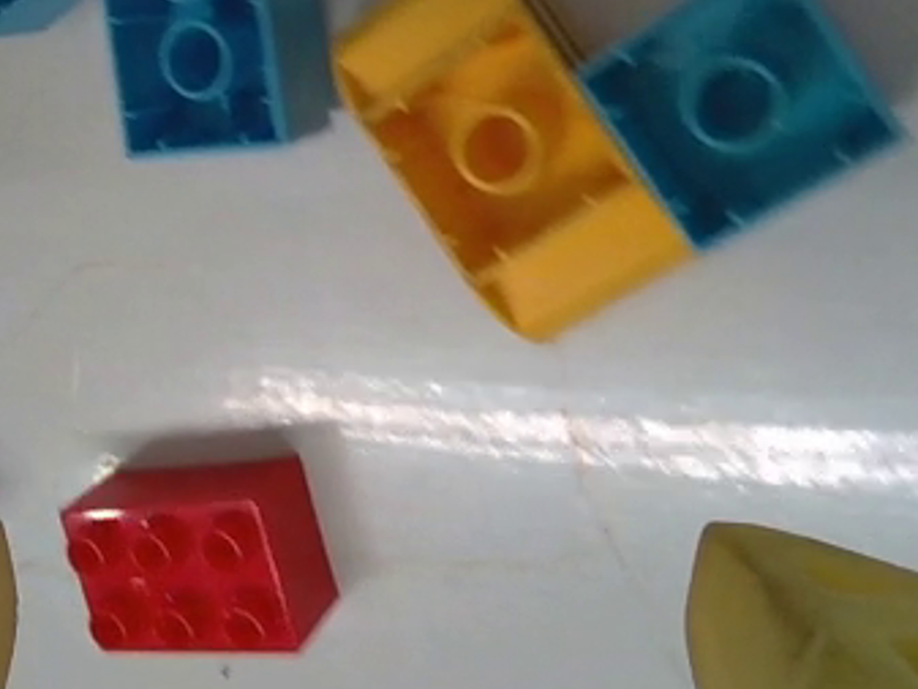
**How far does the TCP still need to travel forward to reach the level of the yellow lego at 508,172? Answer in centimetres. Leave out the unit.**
7.8

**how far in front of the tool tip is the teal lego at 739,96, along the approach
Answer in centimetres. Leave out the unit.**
6.9

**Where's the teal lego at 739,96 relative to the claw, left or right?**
right

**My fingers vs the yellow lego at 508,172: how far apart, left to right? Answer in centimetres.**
right: 2.4

